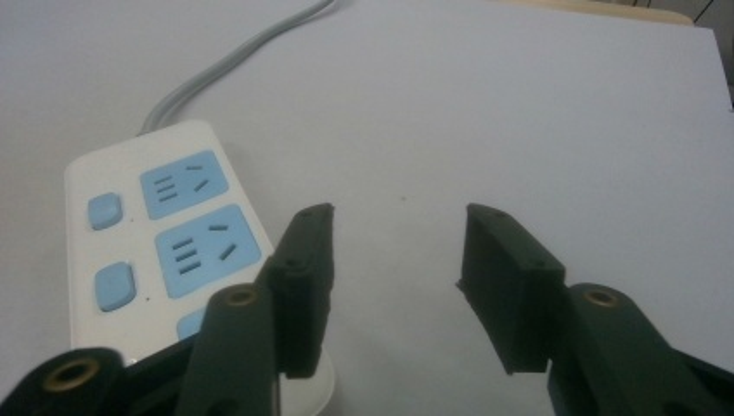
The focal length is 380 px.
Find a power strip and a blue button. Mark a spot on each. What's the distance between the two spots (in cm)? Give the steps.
Power strip: pixel (167, 238), depth ≈ 14.5 cm
Blue button: pixel (115, 292), depth ≈ 12.8 cm
Gap across the image ≈ 1.9 cm
Depth gap = 14.5 − 12.8 = 1.7 cm
Straight-line distance = √(gap across the image² + depth gap²) = √(1.9² + 1.7²) = 2.5 cm
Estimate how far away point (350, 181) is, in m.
0.203
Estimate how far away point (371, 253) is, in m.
0.172
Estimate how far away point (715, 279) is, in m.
0.160
